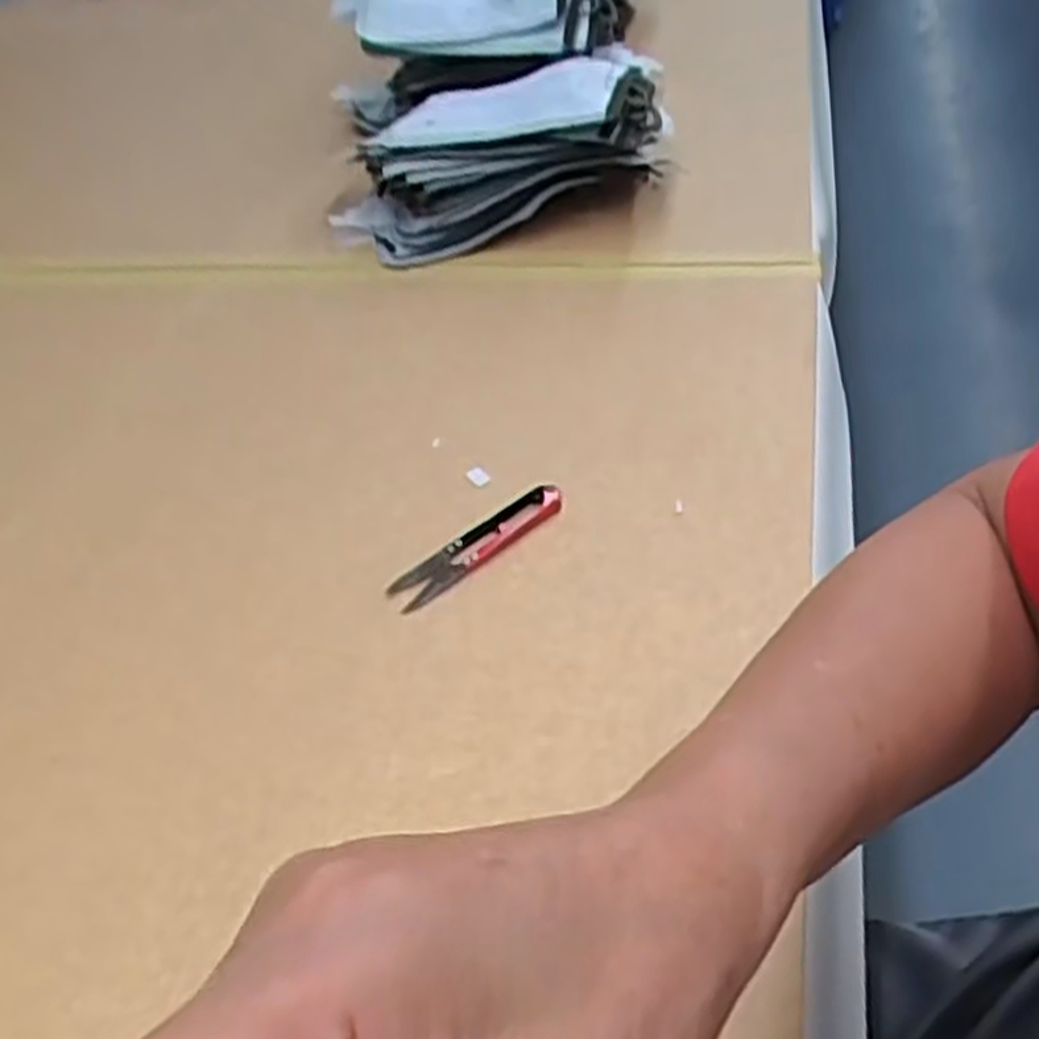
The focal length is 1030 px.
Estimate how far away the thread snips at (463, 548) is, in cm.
54.8
